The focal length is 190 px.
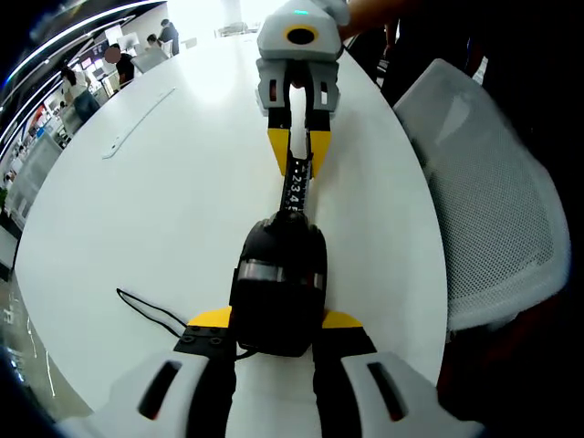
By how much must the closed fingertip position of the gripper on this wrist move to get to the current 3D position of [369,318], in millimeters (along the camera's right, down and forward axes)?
(73, 30, 29)

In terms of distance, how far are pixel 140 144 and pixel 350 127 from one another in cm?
38.2

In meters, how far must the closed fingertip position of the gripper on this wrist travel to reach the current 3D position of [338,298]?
0.060

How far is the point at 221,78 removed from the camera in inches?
15.63

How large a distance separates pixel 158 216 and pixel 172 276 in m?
0.078

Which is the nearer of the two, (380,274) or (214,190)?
(380,274)

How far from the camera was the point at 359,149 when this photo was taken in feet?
0.804

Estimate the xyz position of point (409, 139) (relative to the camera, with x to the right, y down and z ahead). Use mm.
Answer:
(259, -171, 310)

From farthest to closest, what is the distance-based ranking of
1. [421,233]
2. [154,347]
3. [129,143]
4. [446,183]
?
1. [129,143]
2. [446,183]
3. [421,233]
4. [154,347]

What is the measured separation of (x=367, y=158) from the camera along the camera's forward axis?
23.7 centimetres

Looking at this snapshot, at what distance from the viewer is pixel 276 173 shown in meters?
0.220

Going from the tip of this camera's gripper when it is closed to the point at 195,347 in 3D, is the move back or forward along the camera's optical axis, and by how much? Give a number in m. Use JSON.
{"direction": "back", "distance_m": 0.052}

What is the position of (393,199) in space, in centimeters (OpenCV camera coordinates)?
(13.3, -2.7, 20.6)

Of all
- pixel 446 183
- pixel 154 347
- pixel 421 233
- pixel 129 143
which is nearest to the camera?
pixel 154 347

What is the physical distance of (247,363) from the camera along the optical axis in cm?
12.7

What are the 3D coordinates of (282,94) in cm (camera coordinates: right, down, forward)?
(-0.3, -12.8, 16.3)

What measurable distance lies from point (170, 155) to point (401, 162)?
0.348m

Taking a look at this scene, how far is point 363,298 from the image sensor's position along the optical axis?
154mm

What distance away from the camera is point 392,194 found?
0.684ft

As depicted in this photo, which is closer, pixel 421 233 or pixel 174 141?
pixel 421 233

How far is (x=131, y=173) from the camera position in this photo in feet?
0.751

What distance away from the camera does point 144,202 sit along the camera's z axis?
0.203 m

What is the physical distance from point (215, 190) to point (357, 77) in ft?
1.730

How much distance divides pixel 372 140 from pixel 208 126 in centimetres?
26.6

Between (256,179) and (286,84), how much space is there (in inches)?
4.50

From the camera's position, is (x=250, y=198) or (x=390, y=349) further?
(x=250, y=198)

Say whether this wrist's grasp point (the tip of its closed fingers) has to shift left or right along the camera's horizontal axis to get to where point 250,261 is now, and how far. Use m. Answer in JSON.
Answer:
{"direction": "left", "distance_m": 0.019}
